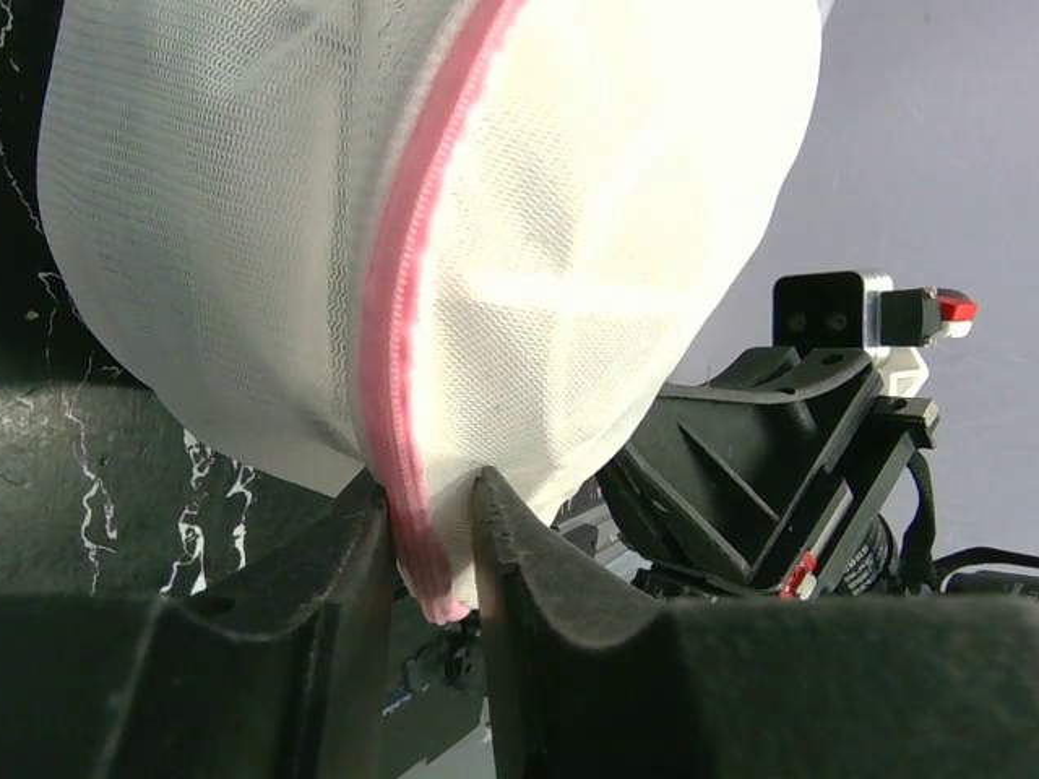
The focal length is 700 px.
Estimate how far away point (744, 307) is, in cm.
67.0
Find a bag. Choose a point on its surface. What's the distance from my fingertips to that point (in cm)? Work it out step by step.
Where the fingertips would meet: at (432, 480), depth ≈ 14.9 cm
Bag: at (406, 206), depth ≈ 10.1 cm
Forward = object depth − fingertip depth = 10.1 − 14.9 = -4.8 cm
Right of the fingertips ≈ -0.3 cm
Down from the fingertips ≈ -4.5 cm
Distance = √(forward² + right² + down²) = √((-4.8)² + (-0.3)² + (-4.5)²) = 6.6 cm
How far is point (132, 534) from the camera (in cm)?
23.6
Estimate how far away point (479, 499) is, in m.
0.124
